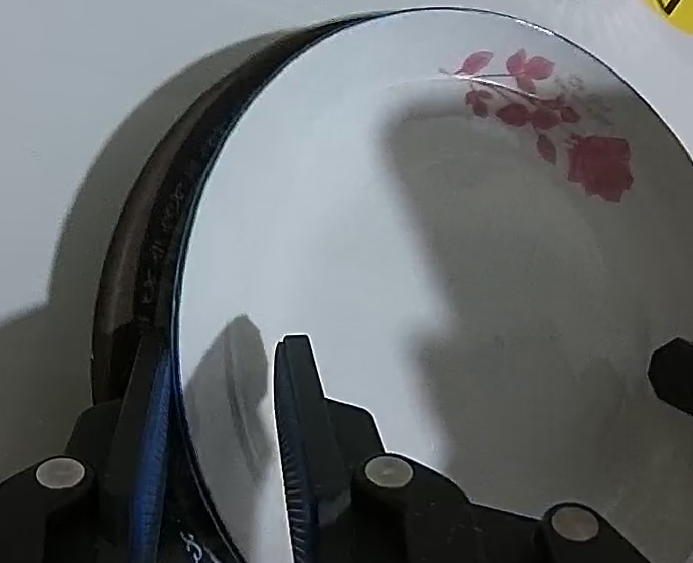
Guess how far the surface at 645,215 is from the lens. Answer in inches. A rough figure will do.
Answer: 7 in
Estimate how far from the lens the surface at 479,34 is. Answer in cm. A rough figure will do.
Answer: 17 cm
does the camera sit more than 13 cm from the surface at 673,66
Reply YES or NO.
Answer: YES
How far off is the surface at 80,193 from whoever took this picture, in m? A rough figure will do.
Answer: 0.15 m
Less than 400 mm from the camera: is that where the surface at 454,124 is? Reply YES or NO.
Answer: YES
